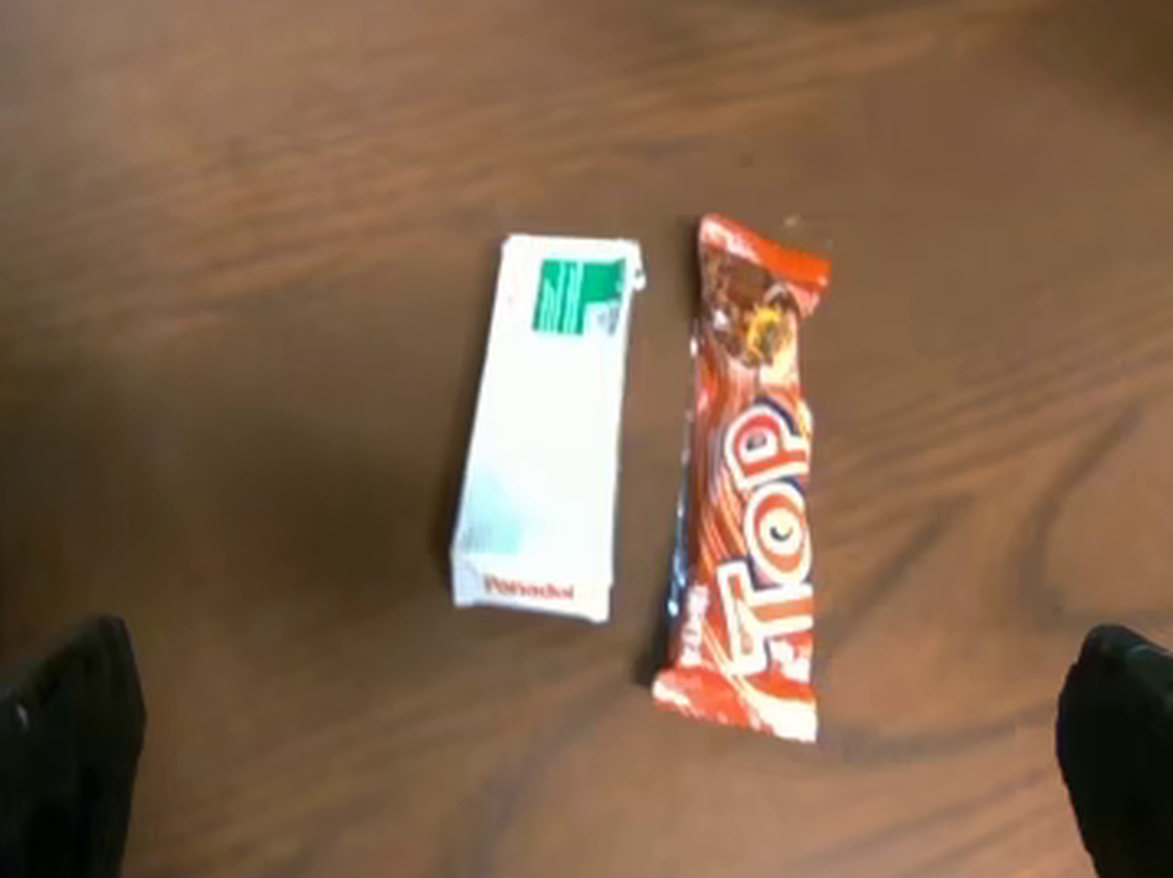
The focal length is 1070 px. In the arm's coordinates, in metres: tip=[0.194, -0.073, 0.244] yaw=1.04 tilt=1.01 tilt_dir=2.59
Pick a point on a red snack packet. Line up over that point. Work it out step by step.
Red snack packet: pixel (738, 683)
Where the gripper would land: (562, 873)
Error right in the image ≈ 0.053 m
Error up in the image ≈ 0.053 m
Image right, in the arm's axes = (cos(yaw), sin(yaw)) = (cos(1.04), sin(1.04)) = (0.506, 0.862)
Image up, in the arm's axes = (-sin(yaw), cos(yaw)) = (-0.862, 0.506)
Move = error right · image right + error up · image up = 0.053 · (0.506, 0.862) + 0.053 · (-0.862, 0.506) = (-0.019, 0.073) m
Goal = tip + move = (0.194, -0.073) + (-0.019, 0.073) = (0.175, 0.000) m
Distance to move = √((-0.019)² + 0.073²) = 0.075 m
Lined up already (within 0.02 m)? 0.075 ≥ 0.02, so no
